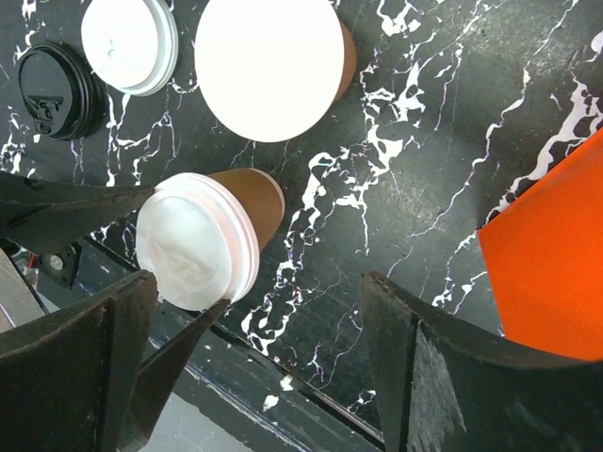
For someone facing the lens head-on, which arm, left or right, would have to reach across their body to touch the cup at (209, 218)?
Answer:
left
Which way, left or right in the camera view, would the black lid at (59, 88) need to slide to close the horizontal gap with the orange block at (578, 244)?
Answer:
right
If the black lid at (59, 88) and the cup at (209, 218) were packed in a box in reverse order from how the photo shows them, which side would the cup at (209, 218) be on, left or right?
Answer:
left
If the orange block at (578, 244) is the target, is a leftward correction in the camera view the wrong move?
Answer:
yes
